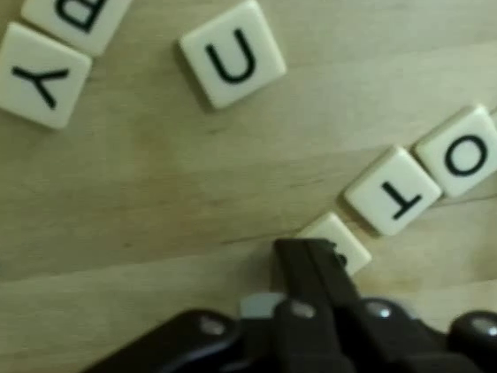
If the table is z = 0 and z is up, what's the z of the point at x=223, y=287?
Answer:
0 mm
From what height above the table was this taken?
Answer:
145 mm
